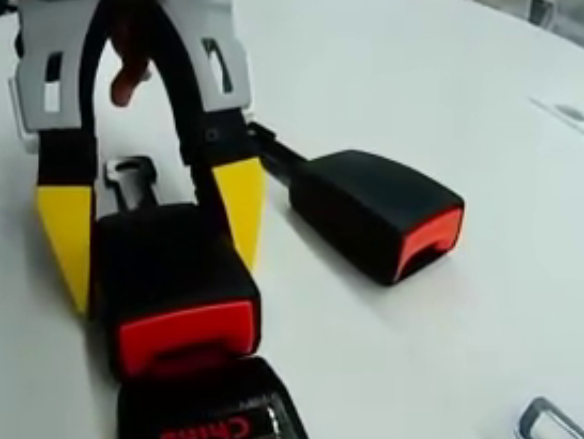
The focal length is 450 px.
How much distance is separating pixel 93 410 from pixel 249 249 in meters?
0.085

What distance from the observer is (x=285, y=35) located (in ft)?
1.731

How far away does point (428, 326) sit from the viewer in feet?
0.568

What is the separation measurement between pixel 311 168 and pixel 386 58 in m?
0.317

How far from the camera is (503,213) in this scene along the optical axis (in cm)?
24.6

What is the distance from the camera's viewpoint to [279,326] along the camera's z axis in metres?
0.167

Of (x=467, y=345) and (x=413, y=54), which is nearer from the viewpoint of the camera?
(x=467, y=345)

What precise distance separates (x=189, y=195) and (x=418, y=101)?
23.5 centimetres

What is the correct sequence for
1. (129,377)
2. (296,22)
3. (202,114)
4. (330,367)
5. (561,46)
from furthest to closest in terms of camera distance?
(561,46) > (296,22) > (202,114) > (330,367) > (129,377)

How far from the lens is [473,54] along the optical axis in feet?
1.842

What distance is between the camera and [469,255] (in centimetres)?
21.1

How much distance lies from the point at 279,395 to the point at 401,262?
84mm

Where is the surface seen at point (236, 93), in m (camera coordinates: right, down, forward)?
(-0.022, -0.053, 0.184)

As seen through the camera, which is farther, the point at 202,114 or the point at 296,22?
the point at 296,22

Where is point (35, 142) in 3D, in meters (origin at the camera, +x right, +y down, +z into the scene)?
(-0.098, -0.033, 0.155)

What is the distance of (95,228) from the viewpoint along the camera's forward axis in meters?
0.164

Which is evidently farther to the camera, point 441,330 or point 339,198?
point 339,198

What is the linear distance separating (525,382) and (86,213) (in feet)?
0.587

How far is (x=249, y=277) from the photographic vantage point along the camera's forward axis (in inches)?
5.66

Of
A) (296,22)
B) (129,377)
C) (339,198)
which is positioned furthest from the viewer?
(296,22)

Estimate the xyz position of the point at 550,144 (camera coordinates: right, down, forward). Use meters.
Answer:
(0.226, -0.068, 0.343)

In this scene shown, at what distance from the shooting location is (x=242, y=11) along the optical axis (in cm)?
65.6

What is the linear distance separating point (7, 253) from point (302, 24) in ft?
1.704
